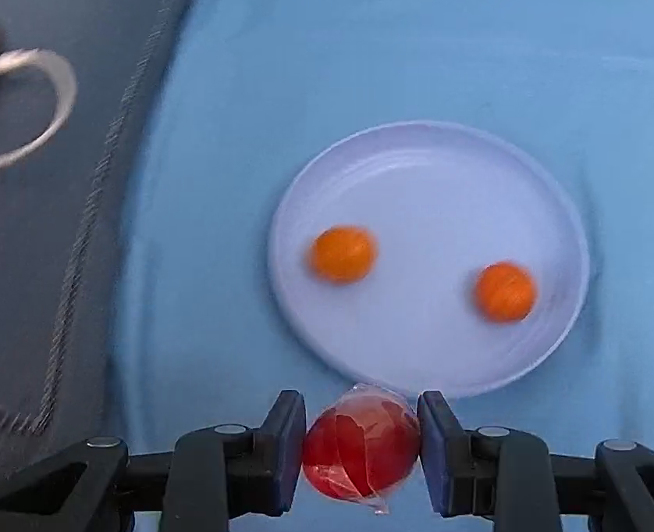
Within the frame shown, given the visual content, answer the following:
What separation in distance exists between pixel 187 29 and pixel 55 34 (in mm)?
183

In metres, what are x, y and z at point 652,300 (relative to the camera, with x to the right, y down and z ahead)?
(0.214, 0.023, 0.341)

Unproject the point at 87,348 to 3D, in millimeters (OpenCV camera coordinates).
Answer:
(-138, 47, 312)

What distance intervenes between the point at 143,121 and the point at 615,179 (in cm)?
35.8

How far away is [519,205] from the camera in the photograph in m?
0.37

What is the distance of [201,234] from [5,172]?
143 millimetres

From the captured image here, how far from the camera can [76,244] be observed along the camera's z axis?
328 mm

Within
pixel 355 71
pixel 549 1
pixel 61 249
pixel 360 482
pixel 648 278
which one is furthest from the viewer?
pixel 549 1

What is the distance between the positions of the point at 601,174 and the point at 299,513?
0.32 m

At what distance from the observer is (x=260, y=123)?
43.0cm

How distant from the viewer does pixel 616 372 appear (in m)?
0.32

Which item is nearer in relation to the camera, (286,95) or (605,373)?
(605,373)

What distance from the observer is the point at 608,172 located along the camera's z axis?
395 millimetres

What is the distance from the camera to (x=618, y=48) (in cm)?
46.2

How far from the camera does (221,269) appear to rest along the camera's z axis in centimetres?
36.6

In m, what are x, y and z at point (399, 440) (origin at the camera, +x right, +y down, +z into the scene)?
(0.018, 0.044, 0.142)

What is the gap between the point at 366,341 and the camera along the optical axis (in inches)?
13.29

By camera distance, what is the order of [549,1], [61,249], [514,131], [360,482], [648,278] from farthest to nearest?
[549,1] > [514,131] > [648,278] > [61,249] > [360,482]

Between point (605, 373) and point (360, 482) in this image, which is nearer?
point (360, 482)

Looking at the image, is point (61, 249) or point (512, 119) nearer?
point (61, 249)

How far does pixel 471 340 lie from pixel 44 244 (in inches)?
9.92

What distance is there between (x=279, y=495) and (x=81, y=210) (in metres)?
0.28

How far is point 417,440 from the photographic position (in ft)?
0.47
